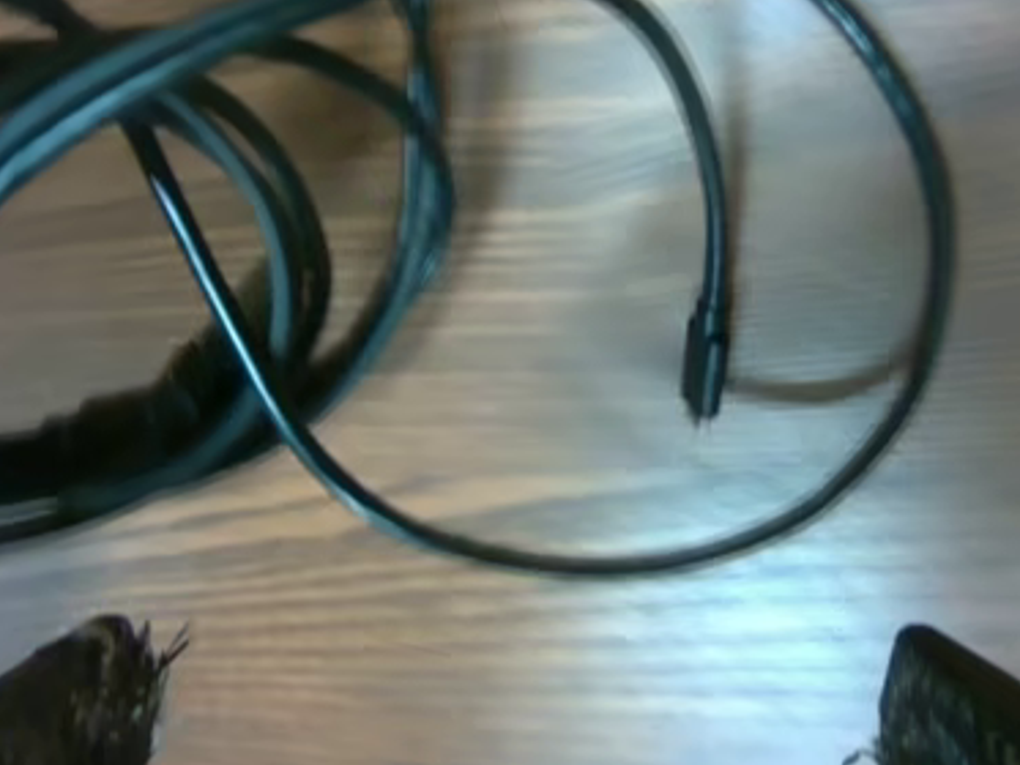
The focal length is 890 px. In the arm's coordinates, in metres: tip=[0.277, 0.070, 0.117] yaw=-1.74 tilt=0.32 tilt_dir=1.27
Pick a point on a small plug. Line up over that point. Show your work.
Small plug: pixel (706, 334)
Spot straight below the gripper: (705, 298)
Error right in the picture ≈ 0.001 m
Error up in the picture ≈ -0.009 m
Picture right, in the arm's axes = (cos(yaw), sin(yaw)) = (cos(-1.74), sin(-1.74)) = (-0.168, -0.986)
Picture up, in the arm's axes = (-sin(yaw), cos(yaw)) = (0.986, -0.168)
Move = error right × picture right + error up × picture up = 0.001 × (-0.168, -0.986) + (-0.009) × (0.986, -0.168) = (-0.009, 0.001) m
Target = tip + move = (0.277, 0.070) + (-0.009, 0.001) = (0.268, 0.071) m
Distance to move = √((-0.009)² + 0.001²) = 0.009 m
Lined up already (within 0.02 m)? 0.009 < 0.02, so yes
